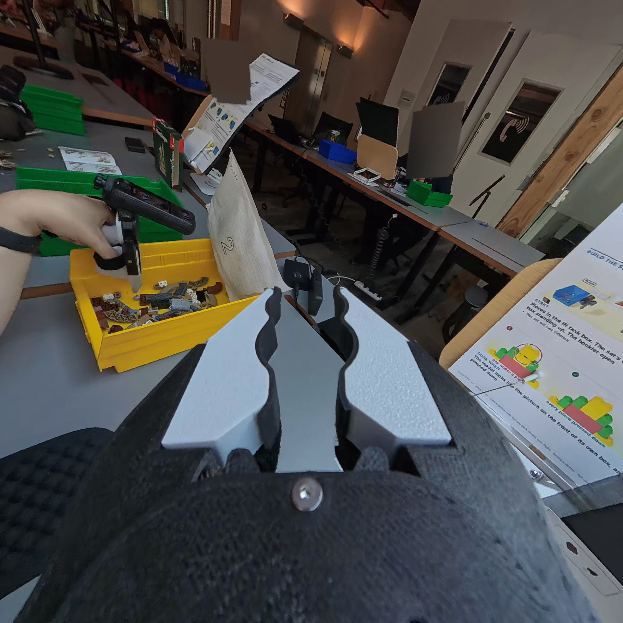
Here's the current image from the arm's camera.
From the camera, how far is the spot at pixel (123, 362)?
about 0.39 meters
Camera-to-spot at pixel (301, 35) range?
about 4.88 meters
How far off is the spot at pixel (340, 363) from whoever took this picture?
about 0.55 meters
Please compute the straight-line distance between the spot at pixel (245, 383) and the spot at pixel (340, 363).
about 0.49 meters
